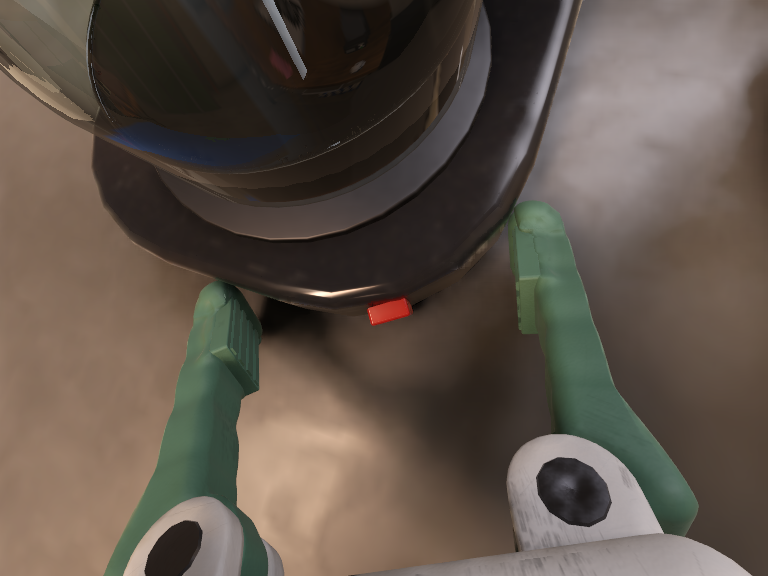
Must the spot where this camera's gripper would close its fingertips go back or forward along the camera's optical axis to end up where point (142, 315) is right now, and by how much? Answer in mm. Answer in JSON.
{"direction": "forward", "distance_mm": 31}

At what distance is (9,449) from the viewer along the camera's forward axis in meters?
0.166

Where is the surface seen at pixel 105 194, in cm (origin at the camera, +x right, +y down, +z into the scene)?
(-11.0, -3.7, 13.7)

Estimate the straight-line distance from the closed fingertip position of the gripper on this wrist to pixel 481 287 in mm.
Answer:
45

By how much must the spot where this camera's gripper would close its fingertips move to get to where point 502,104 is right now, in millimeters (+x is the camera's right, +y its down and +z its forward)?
(43, -56, -19)

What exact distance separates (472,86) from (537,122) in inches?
0.97

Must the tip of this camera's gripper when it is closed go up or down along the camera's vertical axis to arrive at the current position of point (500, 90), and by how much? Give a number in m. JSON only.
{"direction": "up", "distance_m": 0.061}

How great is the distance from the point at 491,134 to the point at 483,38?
34 mm

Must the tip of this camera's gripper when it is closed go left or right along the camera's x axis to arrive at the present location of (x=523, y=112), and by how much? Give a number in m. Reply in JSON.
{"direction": "right", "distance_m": 0.050}

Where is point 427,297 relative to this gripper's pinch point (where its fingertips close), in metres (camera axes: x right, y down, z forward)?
(0.022, 0.010, 0.010)

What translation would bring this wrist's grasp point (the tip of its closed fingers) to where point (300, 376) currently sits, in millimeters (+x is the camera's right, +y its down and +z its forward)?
(-32, 43, 13)

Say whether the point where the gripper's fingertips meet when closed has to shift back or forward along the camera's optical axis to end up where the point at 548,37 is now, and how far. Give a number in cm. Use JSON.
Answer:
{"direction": "back", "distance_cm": 1.8}

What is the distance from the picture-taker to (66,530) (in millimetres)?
154

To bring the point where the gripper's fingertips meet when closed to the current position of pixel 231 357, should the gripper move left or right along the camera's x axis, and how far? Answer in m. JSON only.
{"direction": "left", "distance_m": 0.043}

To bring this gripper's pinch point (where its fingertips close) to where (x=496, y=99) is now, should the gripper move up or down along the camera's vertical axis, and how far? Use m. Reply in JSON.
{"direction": "up", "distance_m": 0.058}

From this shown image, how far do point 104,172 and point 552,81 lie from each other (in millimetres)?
171

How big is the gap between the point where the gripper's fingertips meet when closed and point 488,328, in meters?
0.051

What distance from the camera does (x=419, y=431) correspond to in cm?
13.7

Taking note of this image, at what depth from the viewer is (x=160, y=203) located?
132 millimetres

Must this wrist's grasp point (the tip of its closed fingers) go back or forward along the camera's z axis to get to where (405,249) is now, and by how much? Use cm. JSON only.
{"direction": "back", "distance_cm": 2.2}
